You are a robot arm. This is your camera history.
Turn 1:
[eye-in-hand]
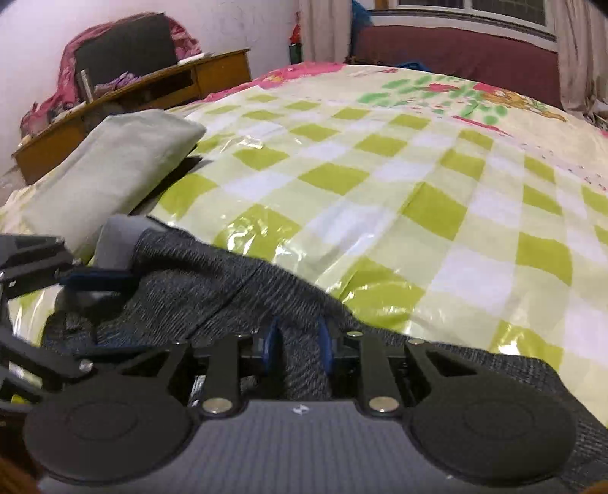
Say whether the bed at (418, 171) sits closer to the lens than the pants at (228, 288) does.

No

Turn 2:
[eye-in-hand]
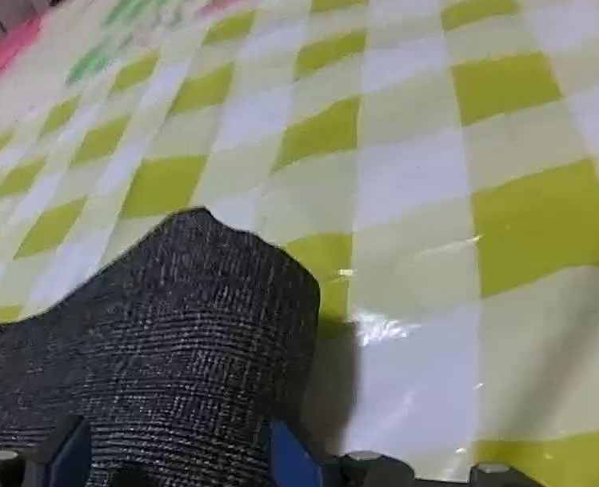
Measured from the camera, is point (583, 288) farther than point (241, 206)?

No

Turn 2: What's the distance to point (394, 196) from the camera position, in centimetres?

26.7

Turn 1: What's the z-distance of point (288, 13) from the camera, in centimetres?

177.0

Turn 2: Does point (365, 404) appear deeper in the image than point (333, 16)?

No

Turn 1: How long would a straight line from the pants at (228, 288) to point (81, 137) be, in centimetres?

135.4

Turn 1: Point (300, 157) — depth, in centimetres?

32.4

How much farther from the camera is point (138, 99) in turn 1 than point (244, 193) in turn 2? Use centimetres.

74.9

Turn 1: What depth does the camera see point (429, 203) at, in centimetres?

23.0

